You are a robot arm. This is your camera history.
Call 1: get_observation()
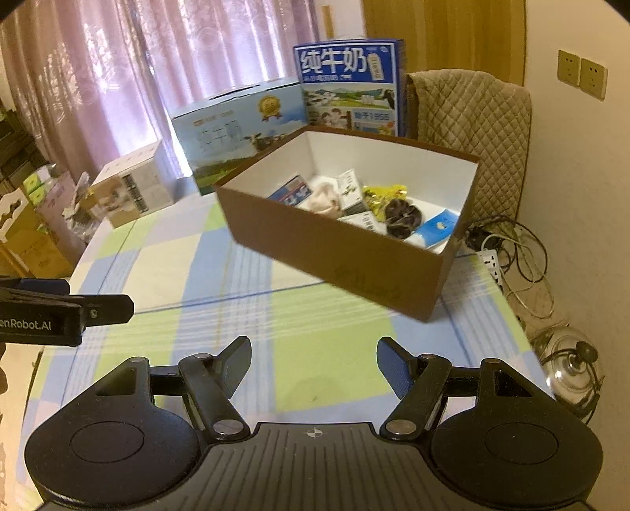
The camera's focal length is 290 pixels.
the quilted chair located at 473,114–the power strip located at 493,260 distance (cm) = 39.6
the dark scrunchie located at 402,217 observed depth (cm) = 43.5
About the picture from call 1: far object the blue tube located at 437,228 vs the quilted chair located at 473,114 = quilted chair
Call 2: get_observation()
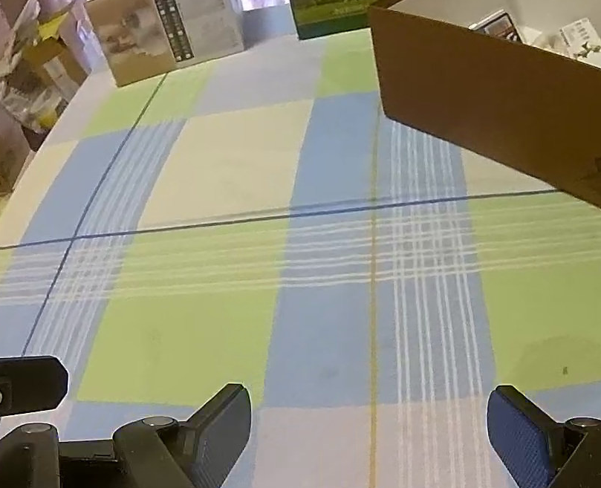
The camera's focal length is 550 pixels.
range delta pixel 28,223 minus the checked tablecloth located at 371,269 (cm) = 14.9
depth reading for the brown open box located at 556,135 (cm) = 37.9
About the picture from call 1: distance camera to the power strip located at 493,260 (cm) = 68.4
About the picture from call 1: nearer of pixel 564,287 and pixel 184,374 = pixel 184,374
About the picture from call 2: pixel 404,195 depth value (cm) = 44.8
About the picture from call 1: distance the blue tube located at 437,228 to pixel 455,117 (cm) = 41.4
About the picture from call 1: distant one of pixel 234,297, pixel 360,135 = pixel 360,135
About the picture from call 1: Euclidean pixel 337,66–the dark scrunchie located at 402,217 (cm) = 35.8
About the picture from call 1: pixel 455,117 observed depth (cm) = 62.4
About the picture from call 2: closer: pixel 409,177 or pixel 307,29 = pixel 409,177
